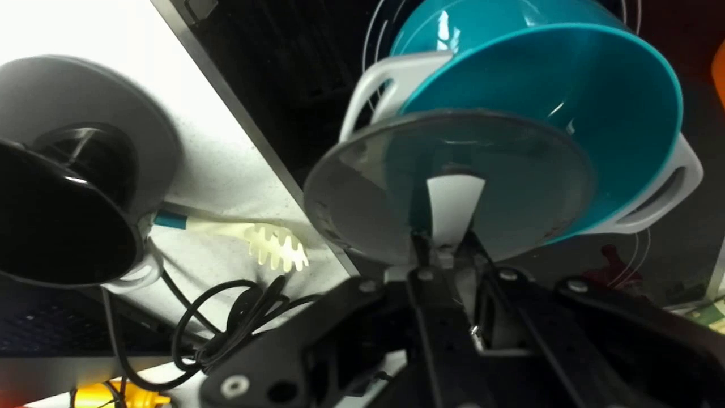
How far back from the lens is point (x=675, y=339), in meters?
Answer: 0.096
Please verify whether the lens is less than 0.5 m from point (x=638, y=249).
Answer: Yes.
